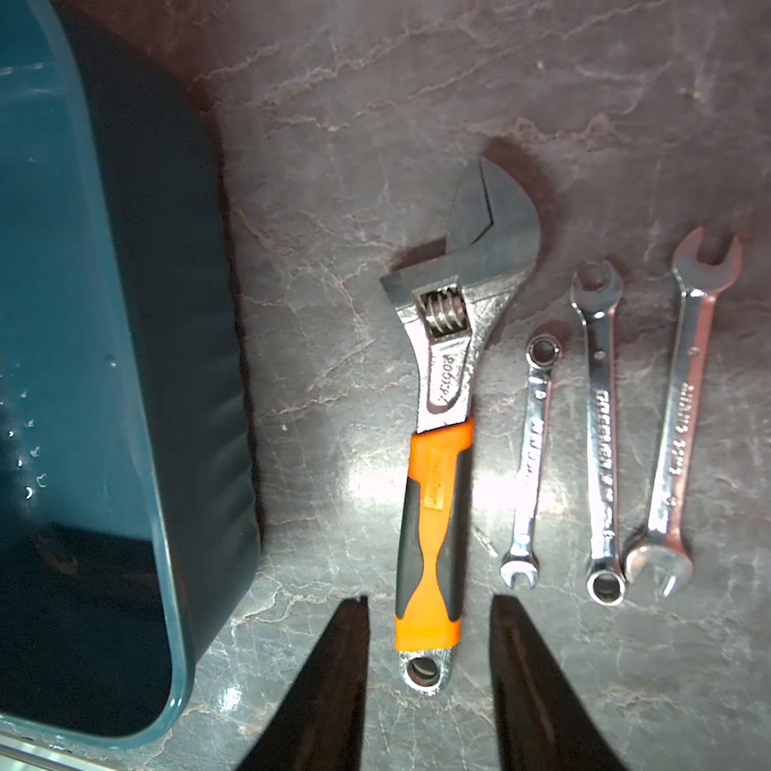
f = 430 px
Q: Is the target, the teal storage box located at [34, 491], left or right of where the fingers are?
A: left
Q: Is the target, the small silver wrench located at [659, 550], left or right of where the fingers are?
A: right
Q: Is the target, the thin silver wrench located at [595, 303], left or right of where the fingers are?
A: right
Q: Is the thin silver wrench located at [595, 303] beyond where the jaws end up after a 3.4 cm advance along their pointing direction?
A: Yes
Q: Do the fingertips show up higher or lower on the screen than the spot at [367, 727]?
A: Higher
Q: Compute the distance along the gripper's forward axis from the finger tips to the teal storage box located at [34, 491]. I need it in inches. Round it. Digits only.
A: 4
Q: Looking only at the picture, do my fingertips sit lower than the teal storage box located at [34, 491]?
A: Yes
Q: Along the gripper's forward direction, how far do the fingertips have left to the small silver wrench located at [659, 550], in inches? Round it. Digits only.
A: 2
